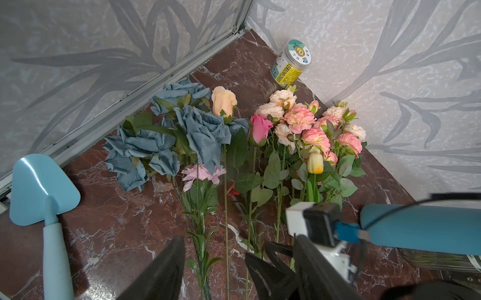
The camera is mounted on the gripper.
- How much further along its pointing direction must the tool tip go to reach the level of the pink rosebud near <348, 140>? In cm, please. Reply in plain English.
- Around 33.5 cm forward.
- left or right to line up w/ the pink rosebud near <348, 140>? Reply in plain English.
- The answer is right.
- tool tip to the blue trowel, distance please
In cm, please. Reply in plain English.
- approx 31.7 cm
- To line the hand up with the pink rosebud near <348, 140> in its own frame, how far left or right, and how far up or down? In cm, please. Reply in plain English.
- The gripper should go 28.2 cm right and 8.9 cm down.
